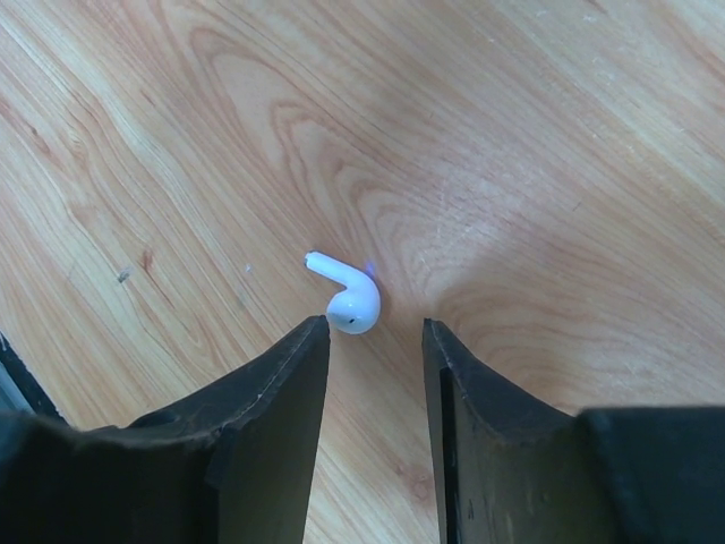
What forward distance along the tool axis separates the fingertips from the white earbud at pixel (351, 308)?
Approx. 7 mm.
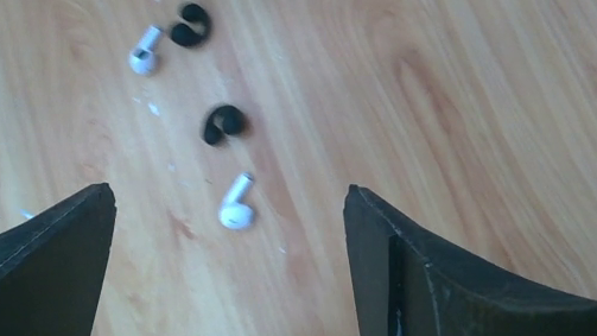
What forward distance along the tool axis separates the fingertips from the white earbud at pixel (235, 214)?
Approx. 70 mm.
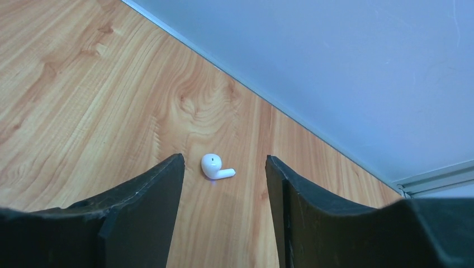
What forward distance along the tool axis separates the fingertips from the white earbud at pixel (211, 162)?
Approx. 14 mm.
